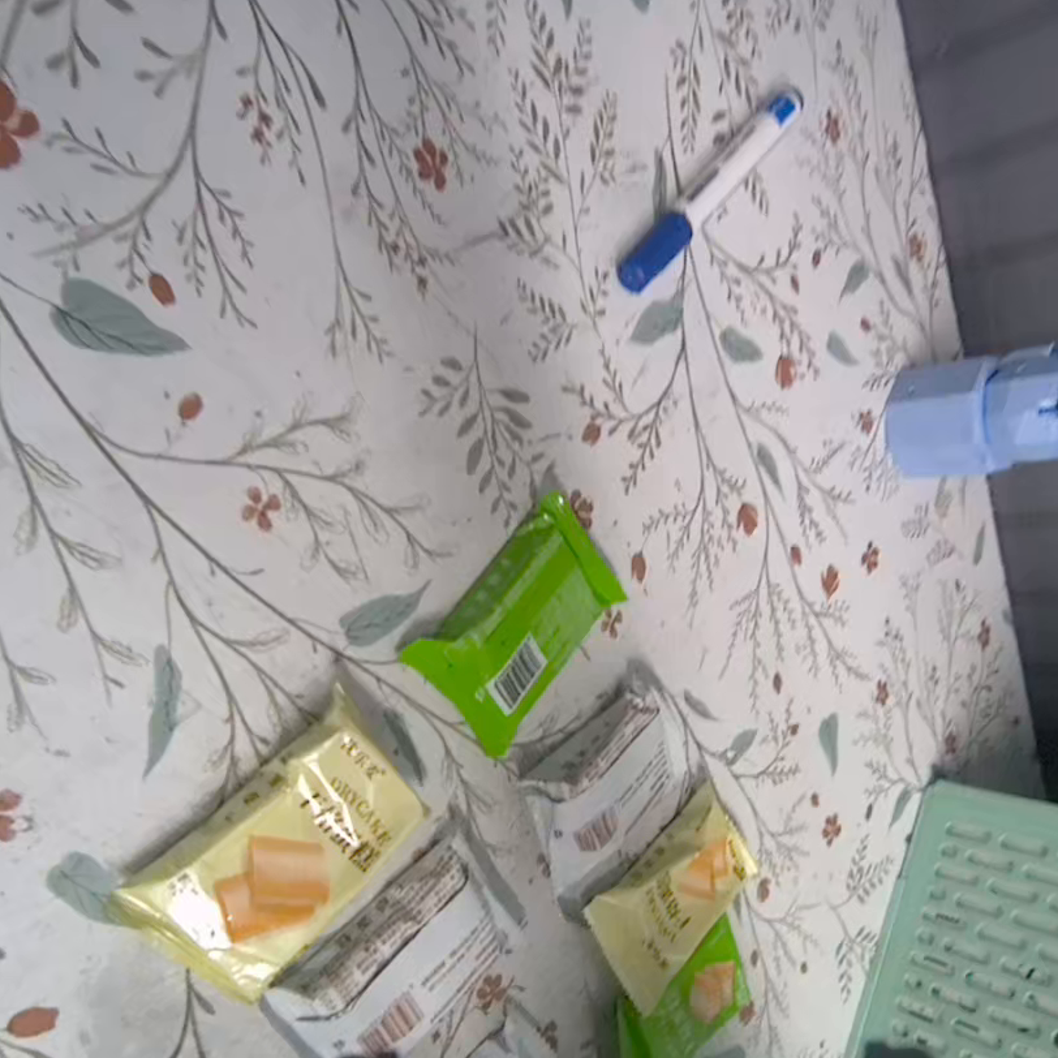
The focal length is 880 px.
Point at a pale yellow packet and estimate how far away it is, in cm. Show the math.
Position in the image: (652, 916)
Endpoints: (611, 965), (740, 834)
Span in pixels = √((740 − 611)² + (965 − 834)²) = 184 px
Actual span ≈ 8.1 cm
Depth = focal length × actual span ÷ span in pixels = 880 × 8.1 ÷ 184 = 38.7 cm
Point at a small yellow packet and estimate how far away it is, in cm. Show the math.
Position in the image: (252, 884)
Endpoints: (227, 799), (334, 917)
Span in pixels = √((334 − 227)² + (917 − 799)²) = 159 px
Actual span ≈ 4.6 cm
Depth = focal length × actual span ÷ span in pixels = 880 × 4.6 ÷ 159 = 25.5 cm
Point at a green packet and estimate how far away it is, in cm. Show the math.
Position in the image: (547, 585)
Endpoints: (452, 703), (596, 549)
Span in pixels = √((596 − 452)² + (703 − 549)²) = 211 px
Actual span ≈ 8.1 cm
Depth = focal length × actual span ÷ span in pixels = 880 × 8.1 ÷ 211 = 33.8 cm
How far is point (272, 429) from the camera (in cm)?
27.1
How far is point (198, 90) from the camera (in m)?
0.254
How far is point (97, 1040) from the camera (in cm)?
24.3
